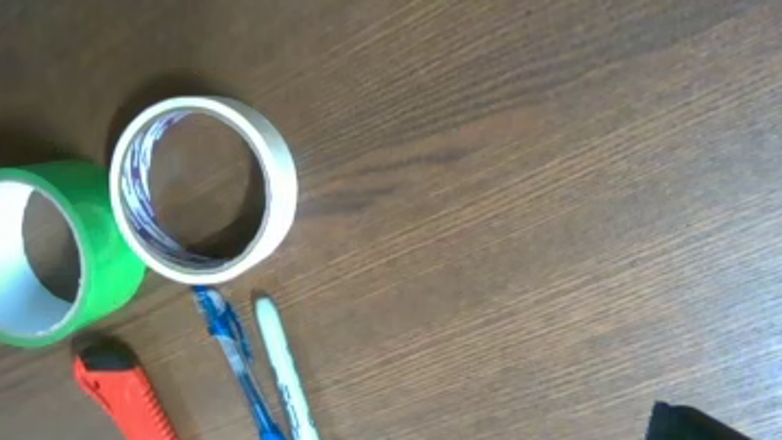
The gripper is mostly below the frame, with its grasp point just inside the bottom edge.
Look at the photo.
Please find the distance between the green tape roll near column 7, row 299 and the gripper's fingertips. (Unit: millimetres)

326 mm.

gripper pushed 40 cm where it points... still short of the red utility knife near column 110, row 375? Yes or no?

No.

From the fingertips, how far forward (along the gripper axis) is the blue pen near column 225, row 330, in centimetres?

22 cm or so.

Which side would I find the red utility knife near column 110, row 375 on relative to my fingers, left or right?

Left, judging by the image.

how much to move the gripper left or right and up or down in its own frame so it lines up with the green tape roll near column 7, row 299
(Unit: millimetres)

The sideways and vertical offset from the gripper's axis to the green tape roll near column 7, row 299 is 165 mm left and 143 mm down.

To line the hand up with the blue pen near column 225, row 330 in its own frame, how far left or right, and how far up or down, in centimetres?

Aligning the claw with the blue pen near column 225, row 330 in the gripper's frame takes 5 cm left and 15 cm down.

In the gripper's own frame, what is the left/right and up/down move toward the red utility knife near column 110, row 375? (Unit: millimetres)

It's 111 mm left and 182 mm down in the gripper's frame.

